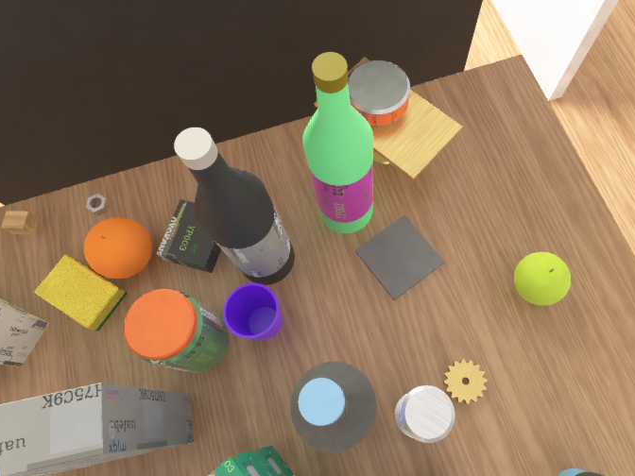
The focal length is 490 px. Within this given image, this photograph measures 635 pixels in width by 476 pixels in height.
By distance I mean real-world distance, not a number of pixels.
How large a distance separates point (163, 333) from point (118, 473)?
21.4 cm

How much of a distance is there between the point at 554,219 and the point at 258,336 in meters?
0.431

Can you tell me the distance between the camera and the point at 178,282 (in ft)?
2.252

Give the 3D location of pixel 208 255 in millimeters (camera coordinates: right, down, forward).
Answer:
(-142, 23, 662)

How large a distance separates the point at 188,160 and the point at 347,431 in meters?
0.251

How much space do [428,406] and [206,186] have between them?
295mm

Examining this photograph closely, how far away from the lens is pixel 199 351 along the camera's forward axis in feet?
1.843

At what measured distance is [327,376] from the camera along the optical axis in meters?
0.406

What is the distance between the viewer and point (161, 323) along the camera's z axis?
0.531 meters

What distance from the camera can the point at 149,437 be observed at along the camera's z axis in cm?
49.7

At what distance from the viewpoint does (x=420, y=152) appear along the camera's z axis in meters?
0.631

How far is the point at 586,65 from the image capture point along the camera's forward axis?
158.5 centimetres

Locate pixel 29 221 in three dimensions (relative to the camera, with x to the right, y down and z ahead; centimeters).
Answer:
(-39.9, -2.3, 72.3)

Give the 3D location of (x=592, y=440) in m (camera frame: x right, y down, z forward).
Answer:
(0.329, 0.243, 0.562)

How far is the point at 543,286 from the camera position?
22.58 inches

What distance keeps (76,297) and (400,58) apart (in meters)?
0.693

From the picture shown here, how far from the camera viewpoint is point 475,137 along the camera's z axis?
28.25 inches

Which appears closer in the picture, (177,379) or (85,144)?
(177,379)

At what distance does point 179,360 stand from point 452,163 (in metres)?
0.452
